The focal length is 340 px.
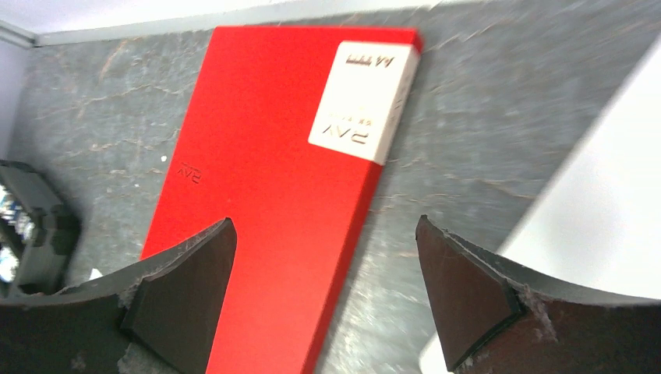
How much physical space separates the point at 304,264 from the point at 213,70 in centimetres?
21.7

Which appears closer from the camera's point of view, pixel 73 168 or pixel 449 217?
pixel 449 217

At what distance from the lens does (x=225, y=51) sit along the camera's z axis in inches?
13.03

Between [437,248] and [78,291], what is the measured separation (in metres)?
0.105

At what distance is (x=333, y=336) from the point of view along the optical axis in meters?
0.252

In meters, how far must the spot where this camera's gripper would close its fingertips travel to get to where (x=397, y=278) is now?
0.108

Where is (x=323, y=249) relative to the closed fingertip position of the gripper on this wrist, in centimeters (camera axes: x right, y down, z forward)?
(-0.2, 2.7, 9.3)

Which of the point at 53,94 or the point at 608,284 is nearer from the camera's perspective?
the point at 608,284

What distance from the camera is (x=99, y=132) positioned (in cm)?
45.4

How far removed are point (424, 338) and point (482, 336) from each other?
150mm

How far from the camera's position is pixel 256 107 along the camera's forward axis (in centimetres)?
30.0

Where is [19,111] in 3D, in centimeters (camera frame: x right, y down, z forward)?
(-55.1, -13.6, 59.6)

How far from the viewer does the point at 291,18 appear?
0.313m

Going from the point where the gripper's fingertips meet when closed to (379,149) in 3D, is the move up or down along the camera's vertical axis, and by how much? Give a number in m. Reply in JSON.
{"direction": "up", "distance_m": 0.044}

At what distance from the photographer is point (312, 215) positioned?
0.824ft

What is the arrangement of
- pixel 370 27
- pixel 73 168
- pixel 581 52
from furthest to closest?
pixel 73 168 → pixel 370 27 → pixel 581 52

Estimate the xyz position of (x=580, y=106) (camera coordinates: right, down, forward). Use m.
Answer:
(0.147, -0.048, 0.195)

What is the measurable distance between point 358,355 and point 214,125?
239 mm

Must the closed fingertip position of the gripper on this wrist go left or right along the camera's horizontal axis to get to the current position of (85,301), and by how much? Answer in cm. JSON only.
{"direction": "left", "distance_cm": 4.2}

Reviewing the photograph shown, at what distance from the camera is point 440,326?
11.8 centimetres

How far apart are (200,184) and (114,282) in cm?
25.8

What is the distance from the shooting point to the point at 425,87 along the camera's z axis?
24.2 centimetres

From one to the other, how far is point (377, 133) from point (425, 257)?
117mm

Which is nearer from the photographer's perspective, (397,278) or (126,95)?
(397,278)

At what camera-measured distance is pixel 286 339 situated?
24.8cm

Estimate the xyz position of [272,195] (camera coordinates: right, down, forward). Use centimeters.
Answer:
(-4.6, 0.6, 27.5)

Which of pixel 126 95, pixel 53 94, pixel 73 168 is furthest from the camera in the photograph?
pixel 53 94
